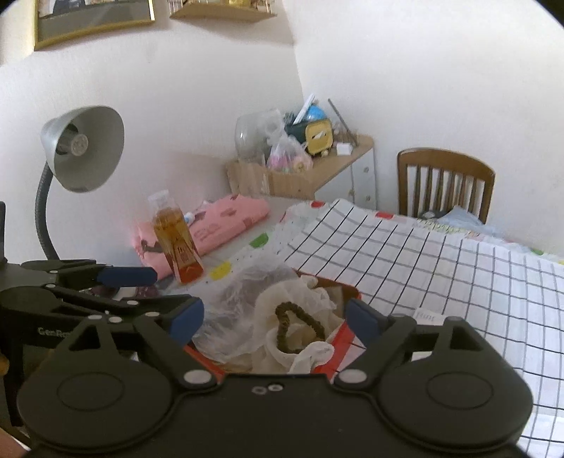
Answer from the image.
Compared with the spot at 259,232, is the brown hair scrunchie farther from the camera? no
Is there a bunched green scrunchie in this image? no
